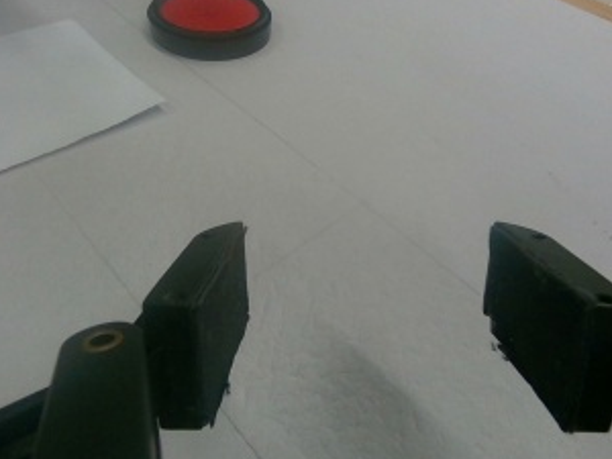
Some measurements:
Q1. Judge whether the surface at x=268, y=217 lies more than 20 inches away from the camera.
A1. no

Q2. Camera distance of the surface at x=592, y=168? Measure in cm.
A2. 20.9 centimeters

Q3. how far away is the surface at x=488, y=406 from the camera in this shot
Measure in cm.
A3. 13.2 centimeters

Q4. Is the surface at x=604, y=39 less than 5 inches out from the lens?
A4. no

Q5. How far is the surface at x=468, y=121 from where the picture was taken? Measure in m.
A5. 0.226 meters

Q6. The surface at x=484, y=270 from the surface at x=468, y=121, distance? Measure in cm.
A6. 9.6 centimeters

